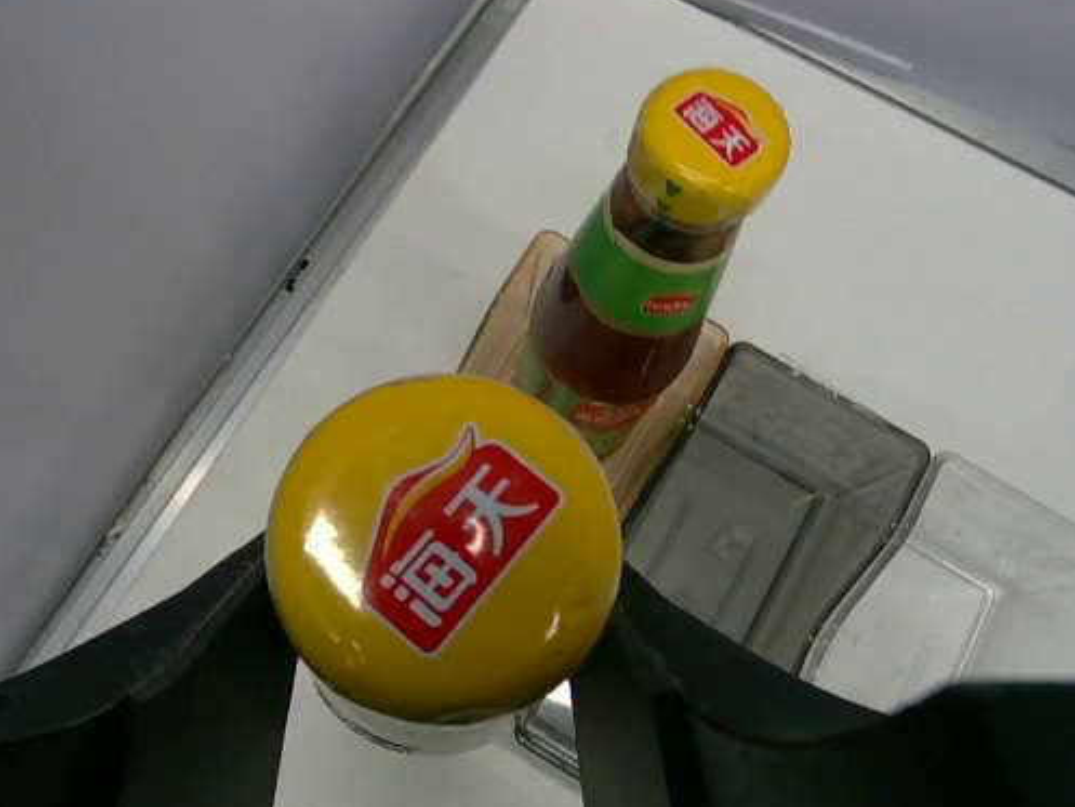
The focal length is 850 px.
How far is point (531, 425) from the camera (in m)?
0.100
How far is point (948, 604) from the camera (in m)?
0.343
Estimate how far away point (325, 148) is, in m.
0.394
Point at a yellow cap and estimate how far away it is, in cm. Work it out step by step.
Location: (444, 526)
Edges: (267, 549), (619, 549)
Span in the image = 619 − 267 = 352 px
Physical span ≈ 4.1 cm
Depth = focal length × physical span ÷ span in the image = 850 × 4.1 ÷ 352 = 9.9 cm
